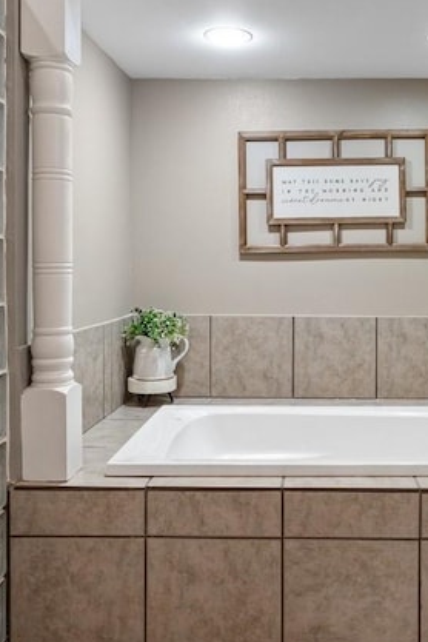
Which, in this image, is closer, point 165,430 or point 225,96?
point 165,430

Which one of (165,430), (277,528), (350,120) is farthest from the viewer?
(350,120)

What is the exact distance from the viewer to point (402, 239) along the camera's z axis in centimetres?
355

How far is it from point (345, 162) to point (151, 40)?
99 centimetres

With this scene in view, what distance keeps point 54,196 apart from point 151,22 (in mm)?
773

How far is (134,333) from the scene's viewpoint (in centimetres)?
349

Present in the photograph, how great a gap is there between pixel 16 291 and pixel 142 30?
104 cm

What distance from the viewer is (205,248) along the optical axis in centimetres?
365

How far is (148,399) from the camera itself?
348cm

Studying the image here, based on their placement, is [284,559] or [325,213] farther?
[325,213]

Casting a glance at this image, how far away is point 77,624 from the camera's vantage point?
2399 millimetres

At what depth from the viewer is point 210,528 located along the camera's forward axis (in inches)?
91.8

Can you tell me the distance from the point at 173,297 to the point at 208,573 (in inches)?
61.0

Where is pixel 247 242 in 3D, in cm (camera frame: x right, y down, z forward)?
(14, -33, 362)

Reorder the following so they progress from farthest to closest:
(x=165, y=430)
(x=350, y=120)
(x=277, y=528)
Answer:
(x=350, y=120) > (x=165, y=430) > (x=277, y=528)

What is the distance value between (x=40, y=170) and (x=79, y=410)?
2.21 ft

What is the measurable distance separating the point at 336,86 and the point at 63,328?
1.76 metres

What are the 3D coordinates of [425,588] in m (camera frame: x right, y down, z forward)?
(0.56, 0.70, 2.29)

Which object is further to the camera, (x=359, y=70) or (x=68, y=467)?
(x=359, y=70)

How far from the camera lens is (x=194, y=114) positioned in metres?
3.61

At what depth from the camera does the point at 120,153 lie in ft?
11.4

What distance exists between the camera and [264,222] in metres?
3.61

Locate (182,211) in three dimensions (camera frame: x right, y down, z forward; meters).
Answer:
(-0.13, -0.47, 3.65)
